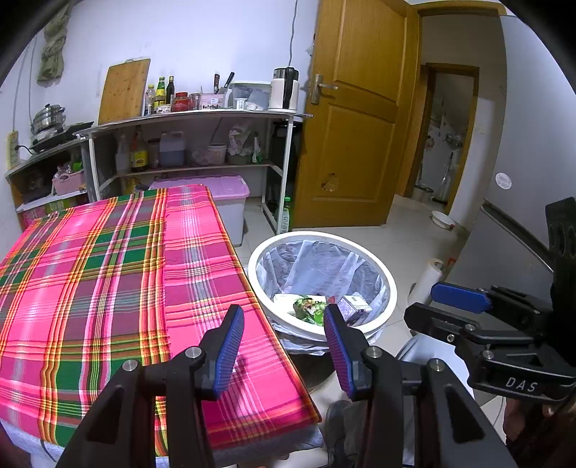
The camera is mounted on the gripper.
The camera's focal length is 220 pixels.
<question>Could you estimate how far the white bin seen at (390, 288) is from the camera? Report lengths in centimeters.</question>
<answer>32.9 centimeters</answer>
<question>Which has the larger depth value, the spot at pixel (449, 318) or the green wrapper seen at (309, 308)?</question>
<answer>The green wrapper seen at (309, 308)</answer>
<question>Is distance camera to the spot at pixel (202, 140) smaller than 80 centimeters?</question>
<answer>No</answer>
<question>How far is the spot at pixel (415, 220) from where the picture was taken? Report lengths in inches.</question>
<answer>77.1 inches</answer>
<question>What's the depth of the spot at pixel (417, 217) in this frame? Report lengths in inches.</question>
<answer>79.8 inches</answer>
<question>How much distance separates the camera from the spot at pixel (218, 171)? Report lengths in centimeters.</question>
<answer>128.1 centimeters</answer>
